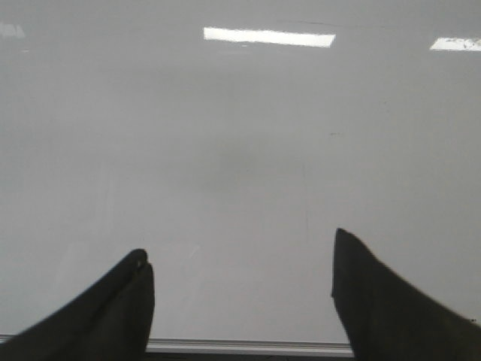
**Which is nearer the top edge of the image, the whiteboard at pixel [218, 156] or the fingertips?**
The whiteboard at pixel [218, 156] is closer to the top edge than the fingertips.

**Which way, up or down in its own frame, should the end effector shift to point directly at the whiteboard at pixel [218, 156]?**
Go down.

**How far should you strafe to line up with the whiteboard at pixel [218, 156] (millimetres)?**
I'd say 24 millimetres to the left.

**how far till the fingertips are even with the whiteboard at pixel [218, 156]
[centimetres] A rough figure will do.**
Close to 25 centimetres.

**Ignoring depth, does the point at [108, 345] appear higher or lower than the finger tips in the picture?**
The point at [108, 345] is lower in the picture.

